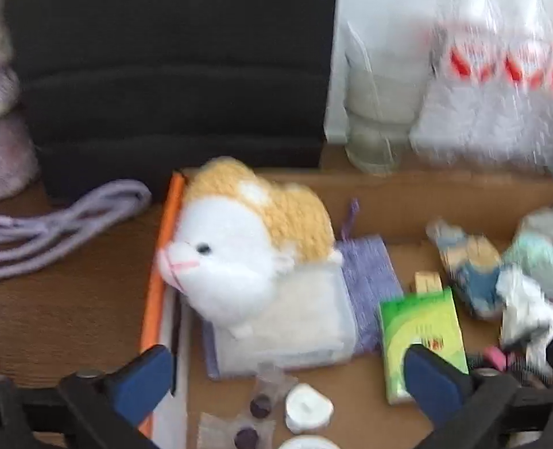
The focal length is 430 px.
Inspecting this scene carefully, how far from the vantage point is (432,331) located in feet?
0.77

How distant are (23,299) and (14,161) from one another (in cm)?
15.3

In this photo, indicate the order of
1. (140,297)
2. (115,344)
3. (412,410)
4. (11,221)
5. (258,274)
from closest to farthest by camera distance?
(258,274) < (412,410) < (115,344) < (140,297) < (11,221)

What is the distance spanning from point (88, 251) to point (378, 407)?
0.808ft

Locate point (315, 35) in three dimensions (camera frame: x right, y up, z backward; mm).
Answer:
(26, 130, -274)

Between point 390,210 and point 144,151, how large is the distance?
0.20 meters

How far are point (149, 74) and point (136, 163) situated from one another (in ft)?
0.26

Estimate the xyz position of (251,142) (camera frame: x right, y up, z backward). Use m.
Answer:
(-0.020, 0.065, -0.335)

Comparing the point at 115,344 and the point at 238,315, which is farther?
the point at 115,344

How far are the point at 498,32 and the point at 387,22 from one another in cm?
10.6

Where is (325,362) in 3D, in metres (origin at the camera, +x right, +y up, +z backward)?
(0.029, -0.082, -0.244)

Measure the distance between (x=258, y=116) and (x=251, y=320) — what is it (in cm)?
16.6

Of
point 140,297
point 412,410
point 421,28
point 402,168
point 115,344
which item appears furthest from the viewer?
point 402,168

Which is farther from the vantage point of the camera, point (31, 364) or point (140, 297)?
point (140, 297)

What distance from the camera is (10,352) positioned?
25.0 centimetres

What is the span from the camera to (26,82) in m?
0.29

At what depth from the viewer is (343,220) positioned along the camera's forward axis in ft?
1.04

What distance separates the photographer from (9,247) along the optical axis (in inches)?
12.56

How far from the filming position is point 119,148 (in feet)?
1.09

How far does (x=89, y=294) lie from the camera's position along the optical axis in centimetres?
29.2

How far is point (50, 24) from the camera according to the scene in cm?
26.1

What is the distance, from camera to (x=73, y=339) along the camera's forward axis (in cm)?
26.4
